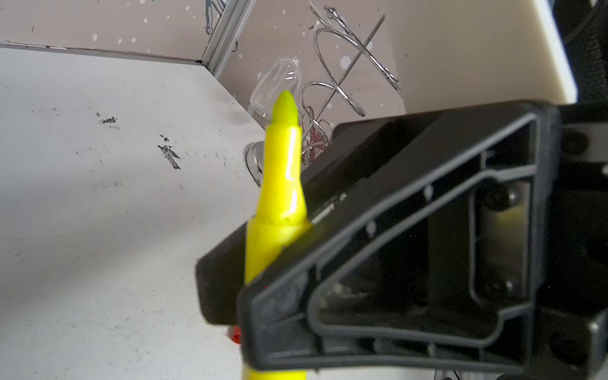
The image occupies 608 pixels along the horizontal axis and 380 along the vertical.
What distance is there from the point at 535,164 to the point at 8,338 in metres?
0.320

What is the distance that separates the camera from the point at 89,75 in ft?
1.568

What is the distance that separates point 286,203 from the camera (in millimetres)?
67

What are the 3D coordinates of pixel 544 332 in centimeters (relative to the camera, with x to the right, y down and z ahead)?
(6.0, 3.4, 8.9)

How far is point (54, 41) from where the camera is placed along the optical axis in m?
0.498

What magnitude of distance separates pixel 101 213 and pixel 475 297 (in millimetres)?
360

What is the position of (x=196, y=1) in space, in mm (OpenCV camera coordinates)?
(-223, -358, 680)

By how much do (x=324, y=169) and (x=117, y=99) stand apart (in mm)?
495

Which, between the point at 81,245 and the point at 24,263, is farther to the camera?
the point at 81,245

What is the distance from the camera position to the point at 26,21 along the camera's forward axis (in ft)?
1.481

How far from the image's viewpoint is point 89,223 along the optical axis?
0.319 m

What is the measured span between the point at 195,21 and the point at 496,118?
2.475 ft

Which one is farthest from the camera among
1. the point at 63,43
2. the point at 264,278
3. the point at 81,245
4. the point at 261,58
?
the point at 261,58

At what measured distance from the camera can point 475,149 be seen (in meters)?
0.076

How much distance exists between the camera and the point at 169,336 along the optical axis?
0.295 m

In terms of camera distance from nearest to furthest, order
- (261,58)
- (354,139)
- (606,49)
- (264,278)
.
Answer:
1. (264,278)
2. (354,139)
3. (606,49)
4. (261,58)

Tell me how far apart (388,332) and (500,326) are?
0.031m

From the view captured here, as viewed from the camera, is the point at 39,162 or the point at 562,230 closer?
the point at 562,230

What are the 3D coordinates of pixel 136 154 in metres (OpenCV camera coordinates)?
(-0.226, -0.044, 0.429)

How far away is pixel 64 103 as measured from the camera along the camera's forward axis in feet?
1.345

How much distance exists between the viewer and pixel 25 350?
219mm

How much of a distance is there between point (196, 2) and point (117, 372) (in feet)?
2.168
